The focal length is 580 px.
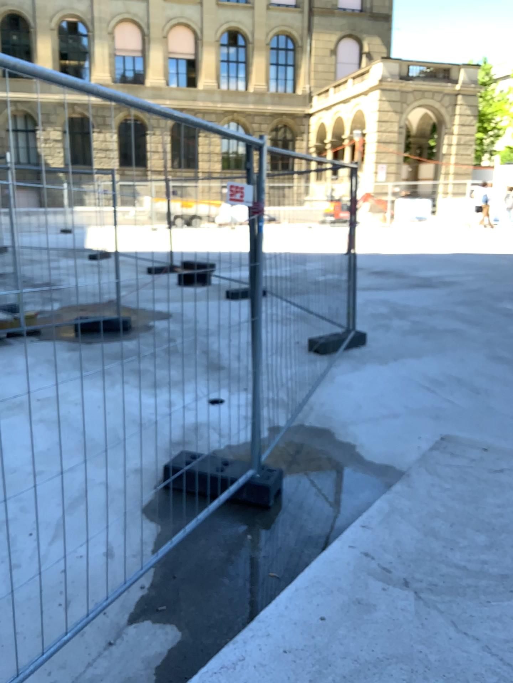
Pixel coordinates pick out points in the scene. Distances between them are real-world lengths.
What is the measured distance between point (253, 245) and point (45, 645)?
2.01 meters

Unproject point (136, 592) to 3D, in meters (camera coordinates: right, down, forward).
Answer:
(-0.53, 1.11, 2.53)

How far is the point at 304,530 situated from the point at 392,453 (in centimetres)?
110

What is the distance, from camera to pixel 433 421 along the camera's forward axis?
4336 millimetres

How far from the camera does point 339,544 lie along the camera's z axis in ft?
8.67

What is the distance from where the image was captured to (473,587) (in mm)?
2367

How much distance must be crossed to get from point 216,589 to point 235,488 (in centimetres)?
75

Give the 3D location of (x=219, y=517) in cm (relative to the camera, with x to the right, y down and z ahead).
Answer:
(-21, 95, 308)

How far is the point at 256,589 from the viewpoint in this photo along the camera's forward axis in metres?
2.54

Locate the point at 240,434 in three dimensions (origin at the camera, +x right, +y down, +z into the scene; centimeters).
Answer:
(-12, 68, 408)

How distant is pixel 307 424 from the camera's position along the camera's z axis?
4.39 m

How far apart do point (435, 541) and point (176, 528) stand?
1308 mm

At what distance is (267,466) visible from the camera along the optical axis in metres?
3.56

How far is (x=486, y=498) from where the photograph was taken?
3.14 m

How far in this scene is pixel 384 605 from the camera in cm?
223

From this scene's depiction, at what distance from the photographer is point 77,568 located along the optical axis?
2600 mm
